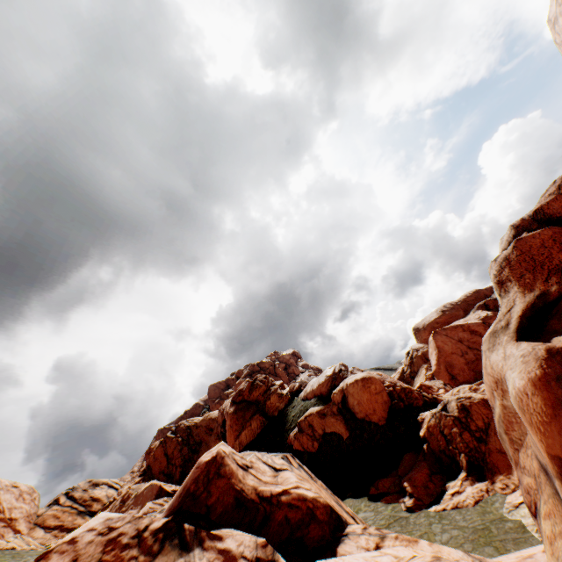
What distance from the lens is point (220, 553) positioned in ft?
28.3

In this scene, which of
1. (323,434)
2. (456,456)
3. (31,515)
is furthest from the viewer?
(31,515)

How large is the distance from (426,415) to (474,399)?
4.71 metres

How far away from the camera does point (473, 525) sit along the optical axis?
1571cm

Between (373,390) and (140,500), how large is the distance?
103 feet

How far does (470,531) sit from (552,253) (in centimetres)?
1543

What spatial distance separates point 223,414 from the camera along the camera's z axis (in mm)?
52938

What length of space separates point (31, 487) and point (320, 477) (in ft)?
246

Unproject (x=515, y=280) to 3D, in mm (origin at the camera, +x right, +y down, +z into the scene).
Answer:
(9109, -17, 10938)

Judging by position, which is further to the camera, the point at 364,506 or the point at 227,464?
the point at 364,506

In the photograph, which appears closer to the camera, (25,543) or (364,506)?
(364,506)

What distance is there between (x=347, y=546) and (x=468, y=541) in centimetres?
879

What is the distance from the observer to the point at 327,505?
12.4 m

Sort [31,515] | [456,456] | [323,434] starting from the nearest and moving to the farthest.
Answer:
[456,456], [323,434], [31,515]

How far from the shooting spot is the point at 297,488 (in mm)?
12617

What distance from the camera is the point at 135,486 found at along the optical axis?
38.5 m

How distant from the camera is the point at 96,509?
64.1 m

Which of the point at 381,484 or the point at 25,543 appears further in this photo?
the point at 25,543

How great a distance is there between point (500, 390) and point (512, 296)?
3698 mm

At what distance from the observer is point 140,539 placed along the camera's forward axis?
848 cm

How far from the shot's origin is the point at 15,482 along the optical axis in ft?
201

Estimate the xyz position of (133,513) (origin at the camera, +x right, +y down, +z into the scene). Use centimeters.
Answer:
(-1744, 2753, 3331)

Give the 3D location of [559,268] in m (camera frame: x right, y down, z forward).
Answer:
(10.05, -0.46, 10.12)
